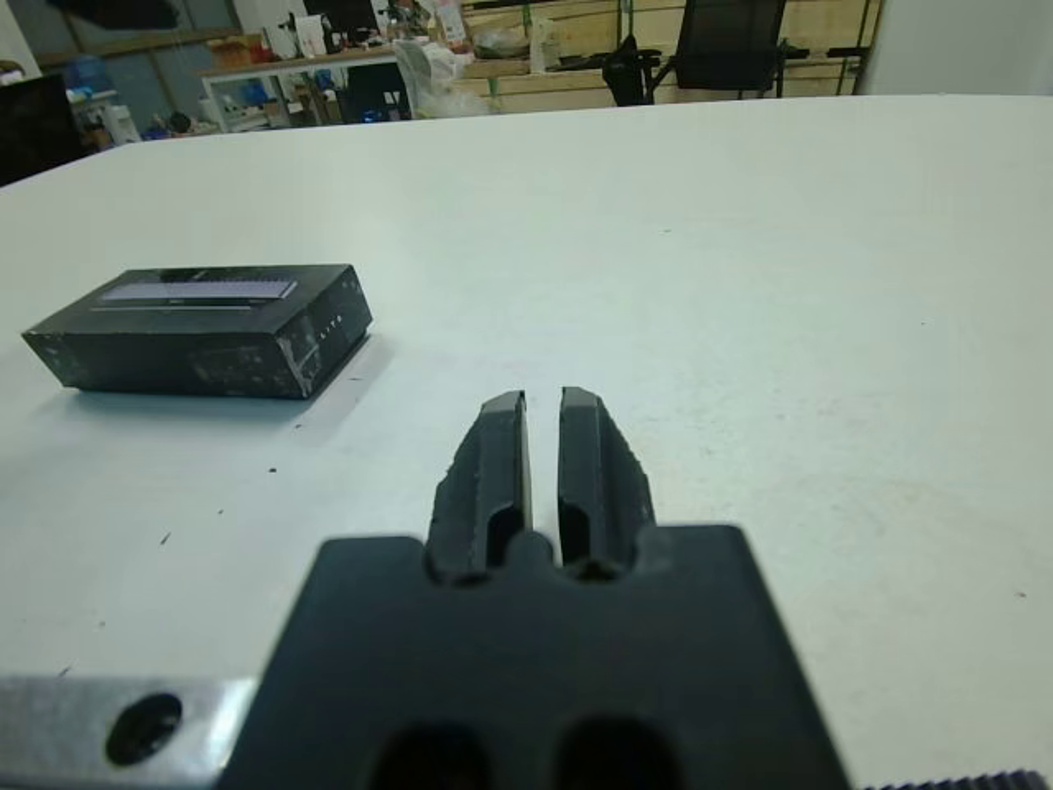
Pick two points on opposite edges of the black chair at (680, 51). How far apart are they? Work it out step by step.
Actual size ≈ 70.2 cm
Opposite edges: (611, 55), (790, 45)
Apparent size = √((790 − 611)² + (55 − 45)²) = 179 px
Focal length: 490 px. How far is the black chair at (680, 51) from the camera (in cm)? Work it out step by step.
Depth = focal length × actual size ÷ apparent size = 490 × 70.2 ÷ 179 = 192.2 cm
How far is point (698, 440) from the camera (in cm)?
14.4
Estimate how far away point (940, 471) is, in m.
0.13
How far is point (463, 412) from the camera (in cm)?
16.4
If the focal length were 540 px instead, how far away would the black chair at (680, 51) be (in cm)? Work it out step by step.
Depth = focal length × actual size ÷ apparent size = 540 × 70.2 ÷ 179 = 211.8 cm
